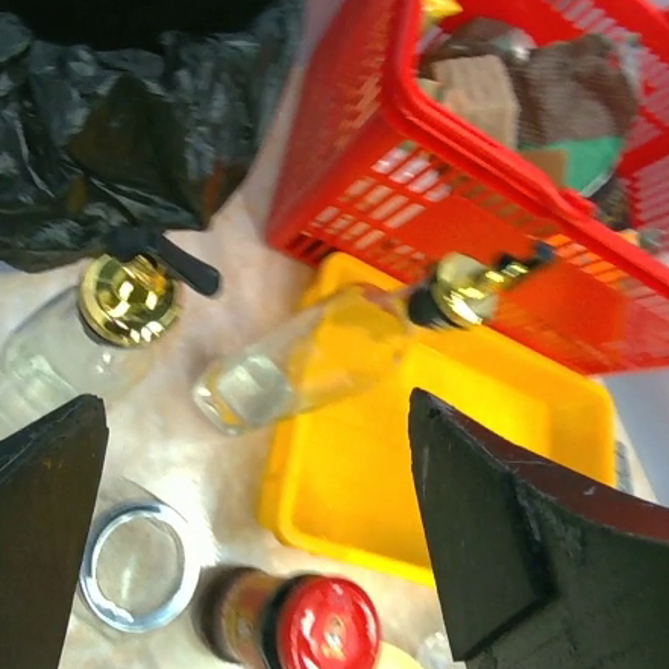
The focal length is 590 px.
Operator: If fog creeps into the image from the top edge, which of the bottle seen at <342, 345> or the red-lidded jar is swallowed first?
Robot: the bottle
Operator: In a Cartesian frame with y pointing up over the image, would subtracting the y of the bottle seen at <342, 345> from the y of the red-lidded jar give a positive or negative number?
Robot: negative
